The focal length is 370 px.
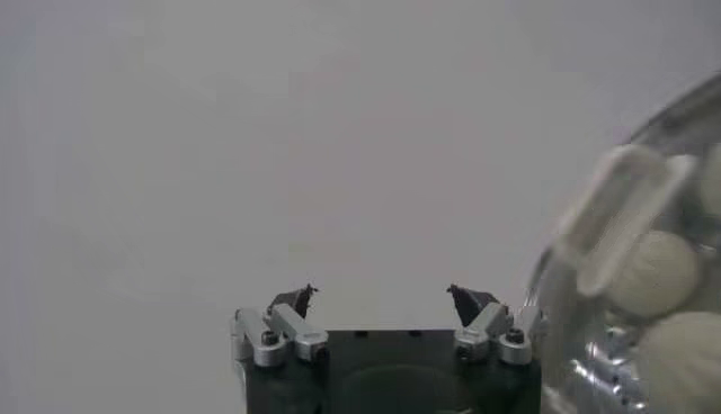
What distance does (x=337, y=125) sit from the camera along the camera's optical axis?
0.482 meters

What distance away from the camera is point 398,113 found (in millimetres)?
477

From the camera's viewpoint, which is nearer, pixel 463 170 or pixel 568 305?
pixel 568 305

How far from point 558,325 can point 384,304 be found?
0.200 metres

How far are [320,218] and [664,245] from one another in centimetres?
35.1

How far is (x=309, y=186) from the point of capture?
0.482m

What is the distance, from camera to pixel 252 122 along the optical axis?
0.489m

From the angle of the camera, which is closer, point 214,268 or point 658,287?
point 658,287

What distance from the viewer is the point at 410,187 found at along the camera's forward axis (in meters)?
0.473

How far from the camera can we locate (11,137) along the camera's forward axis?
496 millimetres

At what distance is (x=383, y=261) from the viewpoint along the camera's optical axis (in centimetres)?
47.1

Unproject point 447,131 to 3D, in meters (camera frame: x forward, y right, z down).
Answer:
(0.472, 0.109, -0.099)

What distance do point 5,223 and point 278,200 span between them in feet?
1.239

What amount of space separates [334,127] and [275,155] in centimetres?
8.5

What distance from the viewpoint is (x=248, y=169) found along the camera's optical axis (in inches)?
19.19

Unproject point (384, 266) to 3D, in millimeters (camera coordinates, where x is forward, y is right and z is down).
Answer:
(470, 28, 73)

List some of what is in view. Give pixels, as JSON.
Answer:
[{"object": "handle", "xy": [620, 213]}]
